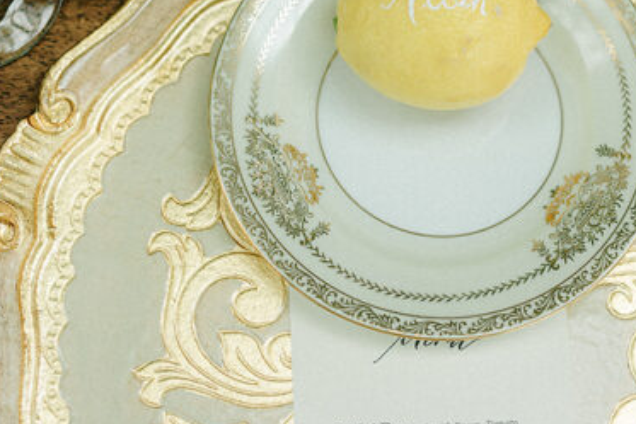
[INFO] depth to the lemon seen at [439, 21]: 20.3 in.
